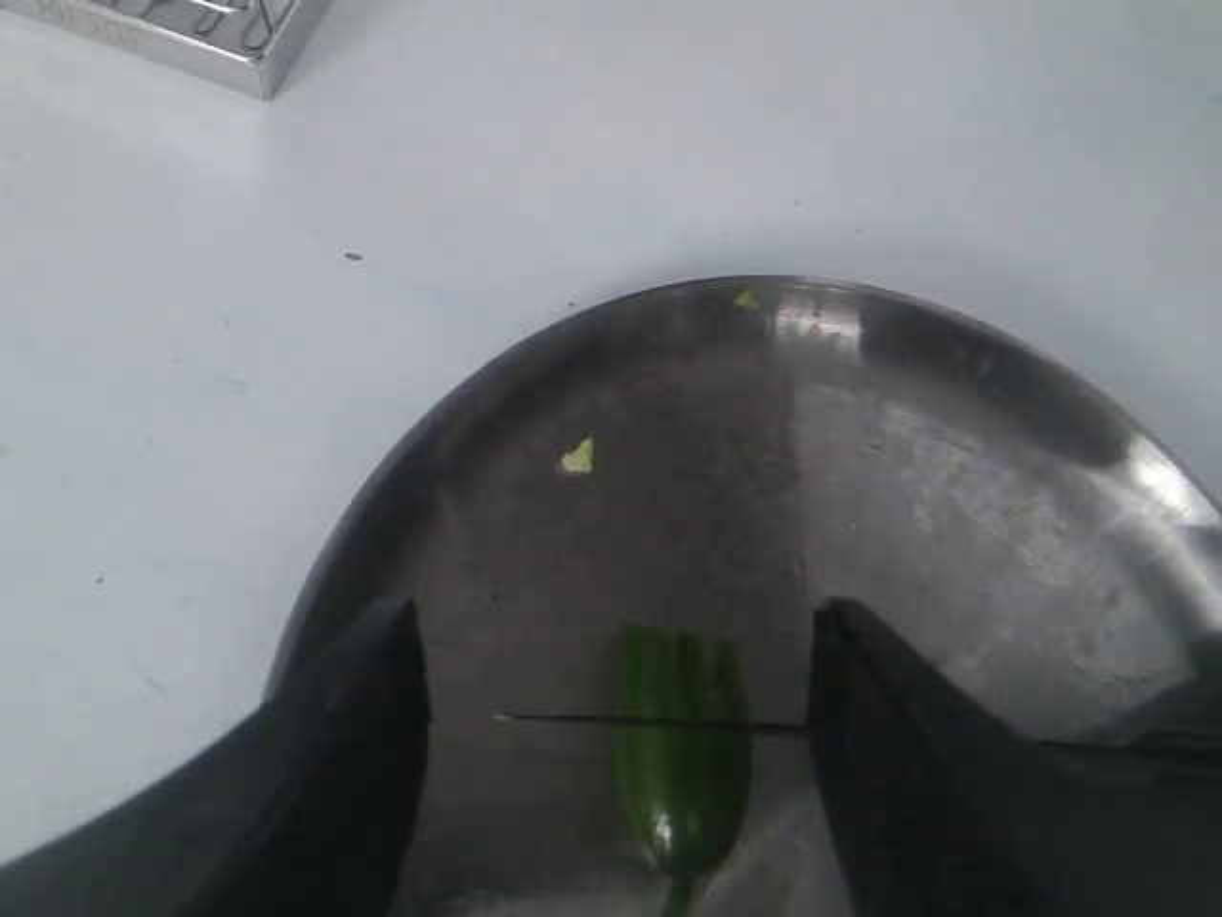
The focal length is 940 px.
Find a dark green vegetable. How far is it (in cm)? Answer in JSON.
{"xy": [682, 755], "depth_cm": 20.2}
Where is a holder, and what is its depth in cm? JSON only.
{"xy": [191, 29], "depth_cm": 28.0}
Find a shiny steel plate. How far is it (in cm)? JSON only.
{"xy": [936, 440], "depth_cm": 26.9}
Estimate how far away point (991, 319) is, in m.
0.293
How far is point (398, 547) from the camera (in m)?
0.227
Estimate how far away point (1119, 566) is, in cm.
26.1
